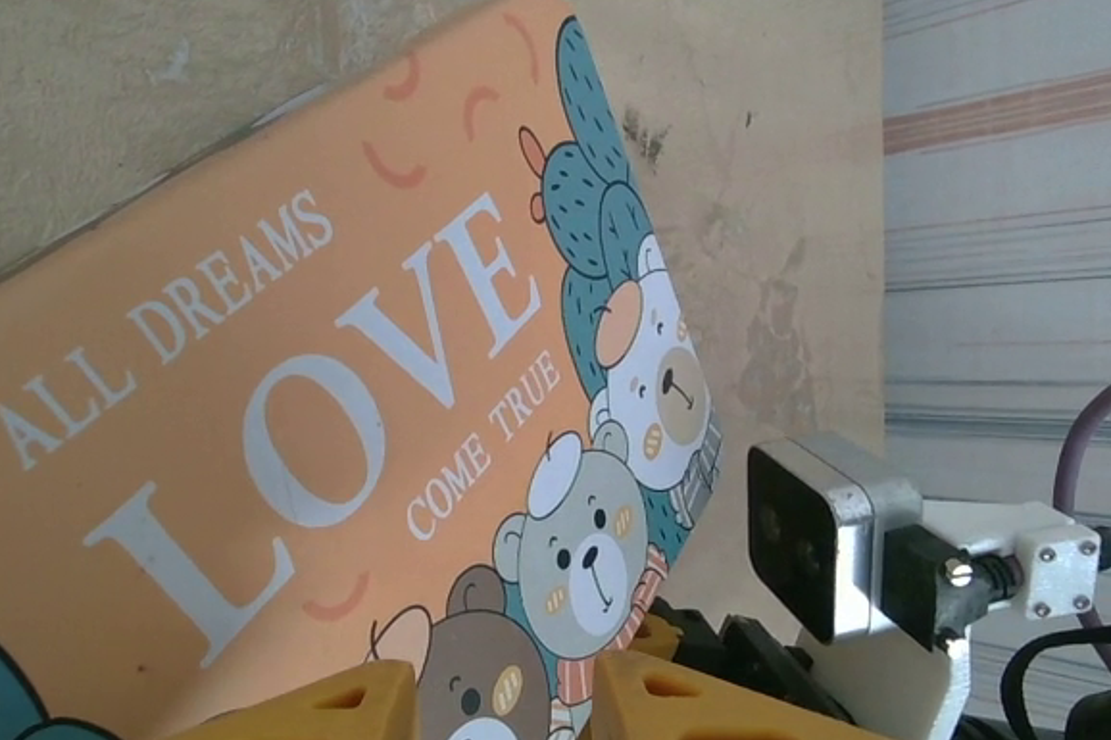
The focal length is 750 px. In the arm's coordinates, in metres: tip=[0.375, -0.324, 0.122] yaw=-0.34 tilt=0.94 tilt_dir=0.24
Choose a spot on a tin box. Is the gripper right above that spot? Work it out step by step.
Tin box: pixel (270, 398)
Spot straight below the gripper: (353, 638)
Offset right in the picture: about -0.015 m
Offset up in the picture: about 0.036 m
Picture right, in the arm's axes = (cos(yaw), sin(yaw)) = (cos(-0.34), sin(-0.34)) = (0.943, -0.333)
Picture up, in the arm's axes = (-sin(yaw), cos(yaw)) = (0.333, 0.943)
Move = offset right * picture right + offset up * picture up = -0.015 * (0.943, -0.333) + 0.036 * (0.333, 0.943) = (-0.002, 0.039) m
Goal = tip + move = (0.375, -0.324) + (-0.002, 0.039) = (0.373, -0.285) m
Length of the move = sqrt((-0.002)^2 + 0.039^2) = 0.039 m
Lined up (within 0.02 m)? 0.039 >= 0.02, so no
